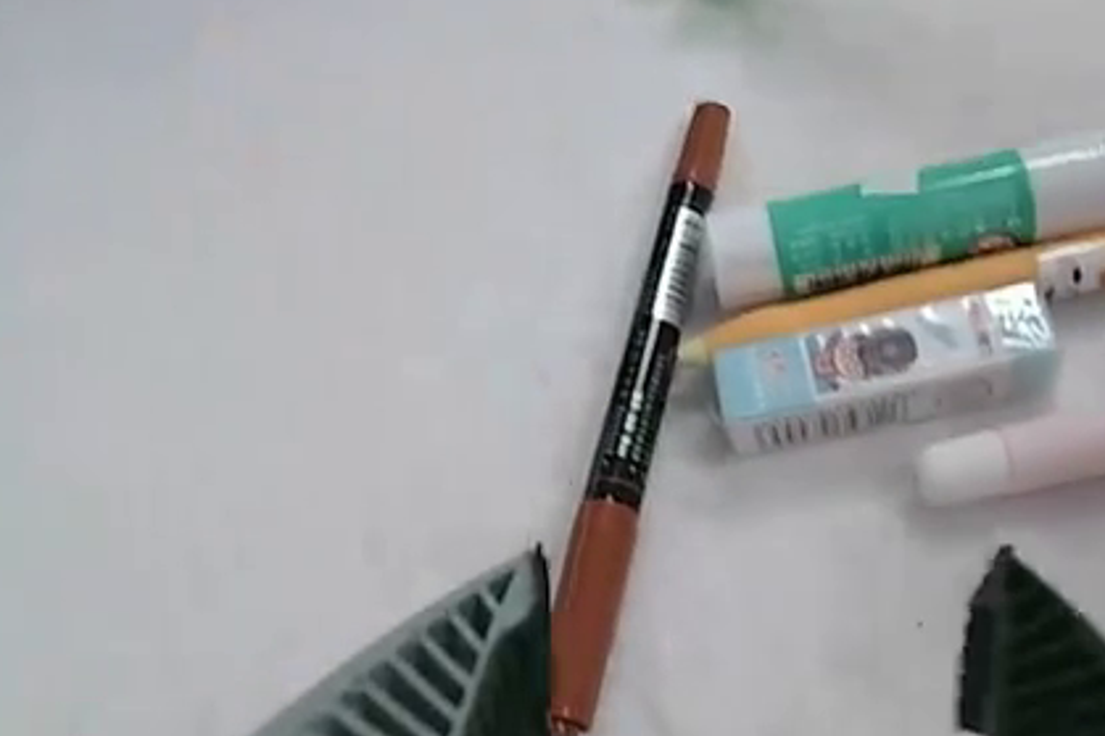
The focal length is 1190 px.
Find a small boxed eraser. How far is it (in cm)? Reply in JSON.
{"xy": [969, 352], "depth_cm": 21.5}
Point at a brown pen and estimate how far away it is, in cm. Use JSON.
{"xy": [605, 528], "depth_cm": 21.8}
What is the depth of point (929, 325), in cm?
22.1
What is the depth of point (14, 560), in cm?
26.3
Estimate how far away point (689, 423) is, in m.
0.240
